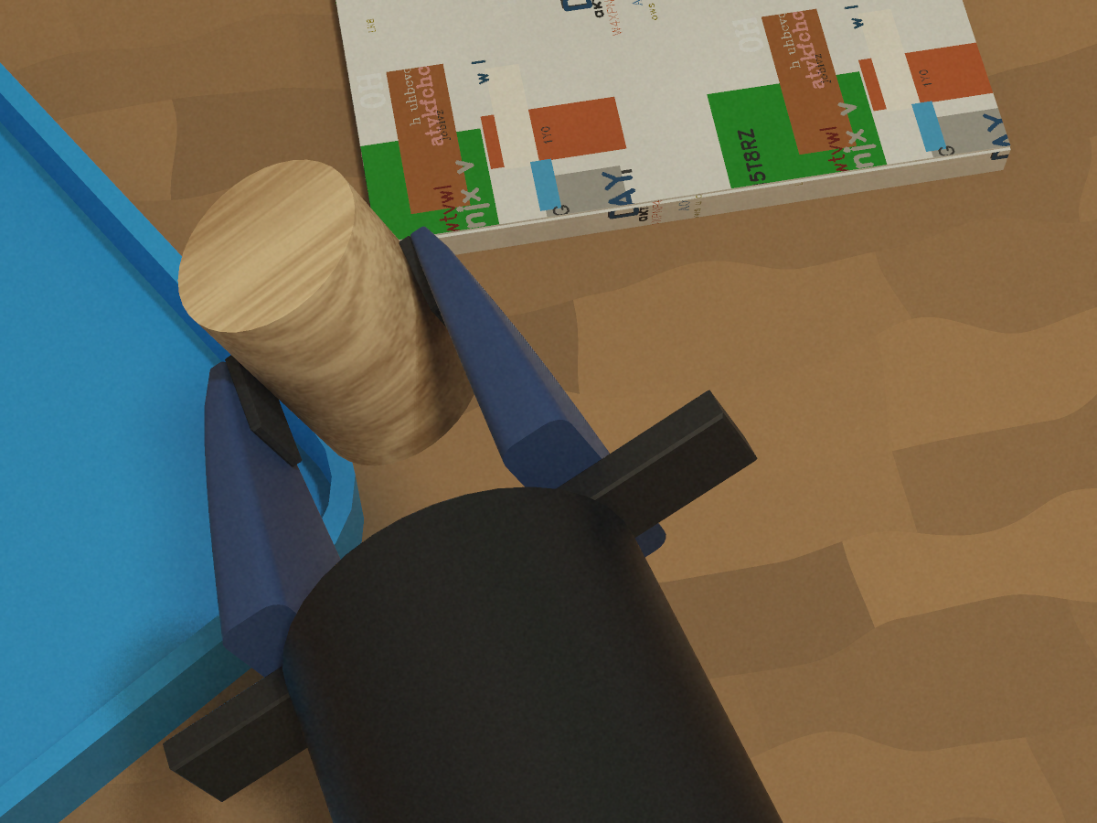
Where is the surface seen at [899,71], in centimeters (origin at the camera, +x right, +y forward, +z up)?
(11.7, 68.1, 11.3)

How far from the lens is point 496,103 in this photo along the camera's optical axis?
67.5cm

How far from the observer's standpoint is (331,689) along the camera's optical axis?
0.945ft

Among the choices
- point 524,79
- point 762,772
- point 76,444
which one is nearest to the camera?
point 762,772

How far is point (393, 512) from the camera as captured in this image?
2.051 ft

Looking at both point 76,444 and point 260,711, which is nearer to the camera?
point 260,711

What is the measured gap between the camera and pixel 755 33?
2.256ft

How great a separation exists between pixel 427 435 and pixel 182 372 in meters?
0.292

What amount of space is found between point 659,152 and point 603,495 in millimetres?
373

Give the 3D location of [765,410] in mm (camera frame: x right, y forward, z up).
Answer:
(68, 641, 0)

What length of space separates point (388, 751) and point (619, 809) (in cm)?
3.5

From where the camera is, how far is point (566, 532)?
0.963ft

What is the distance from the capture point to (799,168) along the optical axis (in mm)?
664

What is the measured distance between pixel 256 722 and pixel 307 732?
21 millimetres

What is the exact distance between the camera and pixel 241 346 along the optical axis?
1.120 feet

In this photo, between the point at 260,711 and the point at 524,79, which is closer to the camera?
the point at 260,711

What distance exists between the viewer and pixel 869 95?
67.7 cm

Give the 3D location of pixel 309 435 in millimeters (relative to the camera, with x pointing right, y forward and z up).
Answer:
(-71, 610, -7)

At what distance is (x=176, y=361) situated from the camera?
2.113 ft

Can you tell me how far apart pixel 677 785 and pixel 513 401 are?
0.070 m

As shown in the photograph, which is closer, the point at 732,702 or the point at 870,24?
the point at 732,702

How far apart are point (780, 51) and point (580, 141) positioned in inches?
2.99

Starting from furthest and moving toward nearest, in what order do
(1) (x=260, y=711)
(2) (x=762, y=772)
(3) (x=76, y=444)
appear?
(3) (x=76, y=444) > (2) (x=762, y=772) > (1) (x=260, y=711)
